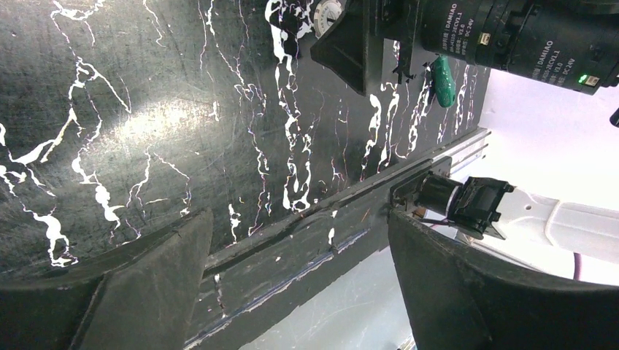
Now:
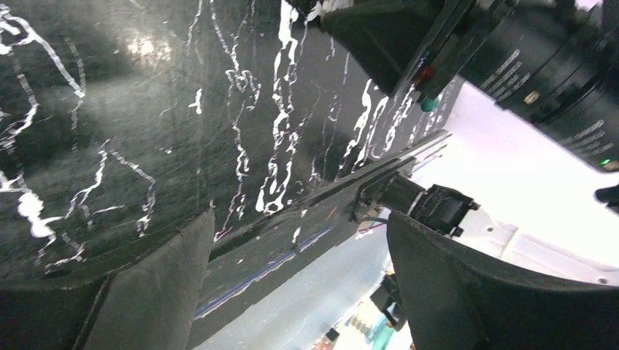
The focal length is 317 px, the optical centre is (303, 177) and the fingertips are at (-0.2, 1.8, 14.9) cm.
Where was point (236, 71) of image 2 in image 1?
[242, 85]
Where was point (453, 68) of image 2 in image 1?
[410, 42]
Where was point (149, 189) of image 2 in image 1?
[186, 184]
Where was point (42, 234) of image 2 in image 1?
[111, 219]
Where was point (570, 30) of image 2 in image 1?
out of view
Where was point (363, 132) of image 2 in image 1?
[380, 132]
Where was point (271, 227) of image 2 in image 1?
[304, 227]
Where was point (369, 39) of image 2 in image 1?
[339, 52]
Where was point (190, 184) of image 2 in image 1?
[219, 181]
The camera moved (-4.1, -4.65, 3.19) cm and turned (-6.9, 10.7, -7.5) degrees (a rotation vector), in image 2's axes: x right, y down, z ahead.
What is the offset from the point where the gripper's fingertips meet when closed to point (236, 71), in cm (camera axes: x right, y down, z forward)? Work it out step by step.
Match in image 1: (242, 85)
Lens distortion: small
Corrected for the turn = (242, 85) rotated by (6.9, -10.7, 7.5) degrees = (190, 23)
Disparity in y = 23 − 71 = -48 px
Pixels from centre = 23 − 177 = -154 px
Depth = (focal length × move down − pixels from centre × move ahead) / disparity = (317 × (-4.65) − (-154) × 3.19) / (-48) = (-1474.05 − (-491.26)) / (-48) = -982.79 / (-48) = 20.5 cm
Right of the camera = (x − centre x) × depth / focal length = (236 − 303) × 20.5 / 317 = -4.3 cm
Down from the camera = (y − centre y) × depth / focal length = (71 − 177) × 20.5 / 317 = -6.9 cm
Offset = (right, down, depth) − fingertips = (-4.3, -6.9, 20.5) − (-0.2, 1.8, 14.9) = (-4.1, -8.7, 5.6) cm
Between the fingers? no
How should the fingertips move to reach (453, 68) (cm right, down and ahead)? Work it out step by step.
Match in image 1: (410, 42)
Lens distortion: small
Corrected for the turn = (410, 42) rotated by (6.9, -10.7, 7.5) degrees = (371, 14)
Disparity in x = 371 − 453 = -82 px
Pixels from centre = 371 − 303 = 68 px
Depth = (focal length × move right − pixels from centre × move ahead) / disparity = (317 × (-4.1) − 68 × 3.19) / (-82) = (-1299.7 − 216.92) / (-82) = -1516.62 / (-82) = 18.5 cm
Right of the camera = (x − centre x) × depth / focal length = (453 − 303) × 18.5 / 317 = 8.8 cm
Down from the camera = (y − centre y) × depth / focal length = (68 − 177) × 18.5 / 317 = -6.4 cm
Offset = (right, down, depth) − fingertips = (8.8, -6.4, 18.5) − (-0.2, 1.8, 14.9) = (9.0, -8.2, 3.6) cm
Between the fingers? no
